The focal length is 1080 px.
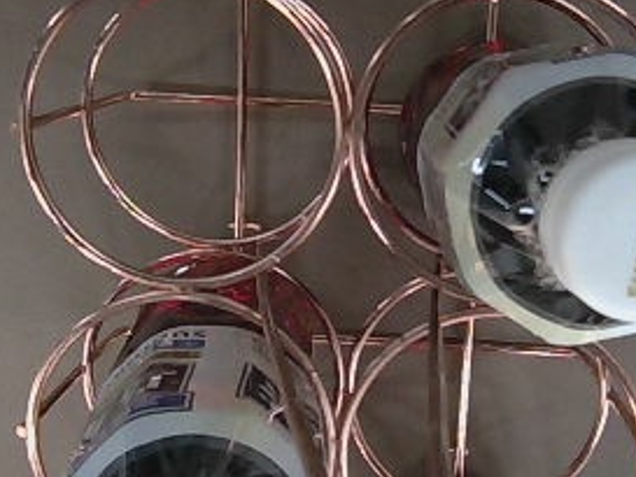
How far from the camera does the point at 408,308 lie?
1.327 ft

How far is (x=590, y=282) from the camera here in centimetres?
18.7

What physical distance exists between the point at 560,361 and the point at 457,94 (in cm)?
14.2

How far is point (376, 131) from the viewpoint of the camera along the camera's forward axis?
1.292 ft

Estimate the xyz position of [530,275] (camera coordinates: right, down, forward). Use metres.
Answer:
(0.043, 0.008, 0.216)

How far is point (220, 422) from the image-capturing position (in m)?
0.24

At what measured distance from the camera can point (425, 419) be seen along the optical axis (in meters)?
0.41

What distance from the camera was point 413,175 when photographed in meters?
0.38

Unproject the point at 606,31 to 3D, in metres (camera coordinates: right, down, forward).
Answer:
(0.101, -0.073, 0.377)

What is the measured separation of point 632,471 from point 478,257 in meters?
0.22

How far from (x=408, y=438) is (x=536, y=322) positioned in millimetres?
202

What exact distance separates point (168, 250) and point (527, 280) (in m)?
0.22

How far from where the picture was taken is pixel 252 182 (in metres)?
0.40

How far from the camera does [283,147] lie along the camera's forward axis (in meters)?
0.40

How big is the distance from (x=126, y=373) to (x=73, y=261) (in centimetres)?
13.2

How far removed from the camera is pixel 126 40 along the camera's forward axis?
399mm

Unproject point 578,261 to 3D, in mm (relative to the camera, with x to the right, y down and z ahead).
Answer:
(45, 4, 187)
